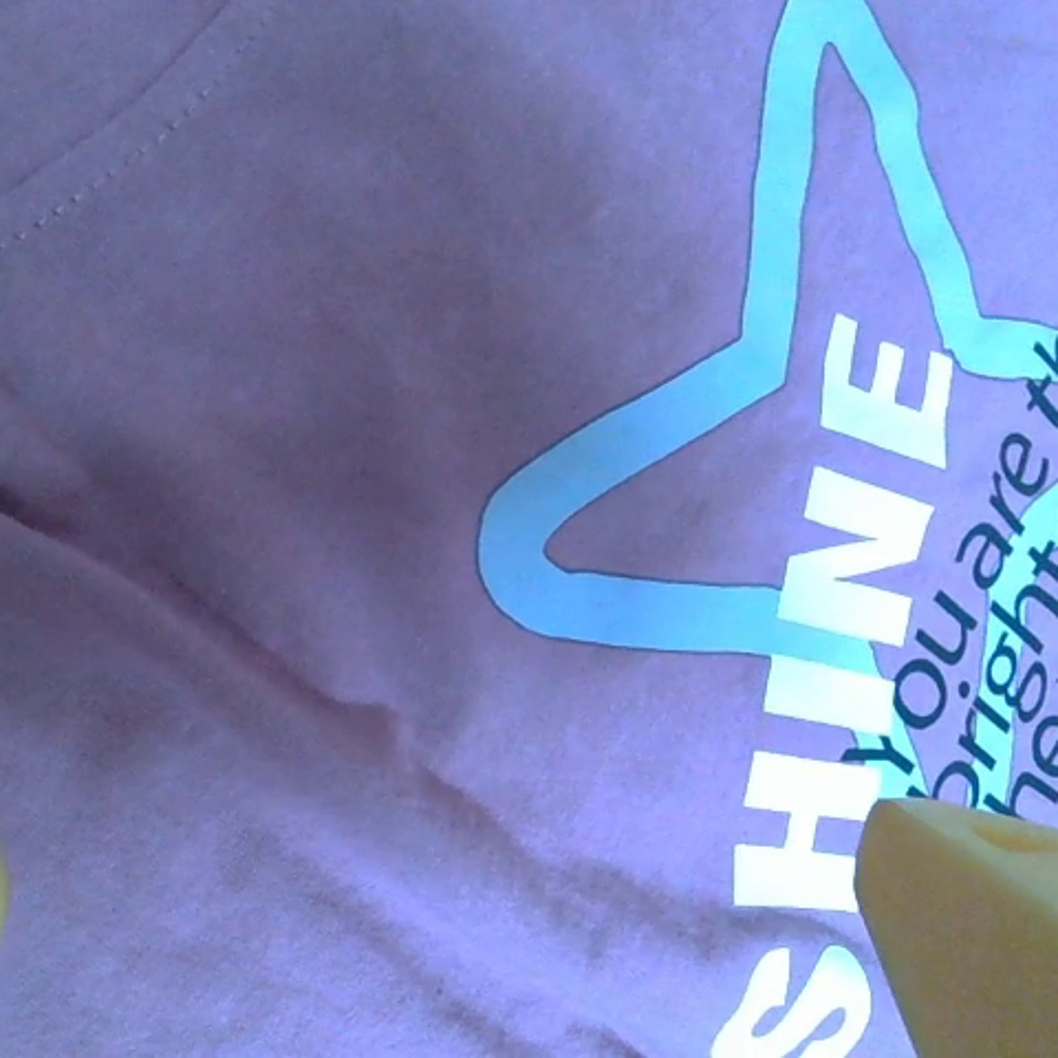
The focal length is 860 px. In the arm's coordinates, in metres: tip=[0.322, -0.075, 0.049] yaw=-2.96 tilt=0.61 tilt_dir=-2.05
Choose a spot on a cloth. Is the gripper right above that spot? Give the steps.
Cloth: at (281, 439)
Where the gripper would land: (332, 768)
Offset right in the picture ≈ -0.007 m
Offset up in the picture ≈ 0.049 m
Picture right, in the arm's axes = (cos(yaw), sin(yaw)) = (cos(-2.96), sin(-2.96)) = (-0.984, -0.181)
Picture up, in the arm's axes = (-sin(yaw), cos(yaw)) = (0.181, -0.984)
Move = offset right × picture right + offset up × picture up = -0.007 × (-0.984, -0.181) + 0.049 × (0.181, -0.984) = (0.016, -0.047) m
New position = tip + move = (0.322, -0.075) + (0.016, -0.047) = (0.338, -0.122) m
Distance to move = √(0.016² + (-0.047)²) = 0.050 m
Lined up (within 0.02 m)? 0.050 ≥ 0.02, so no
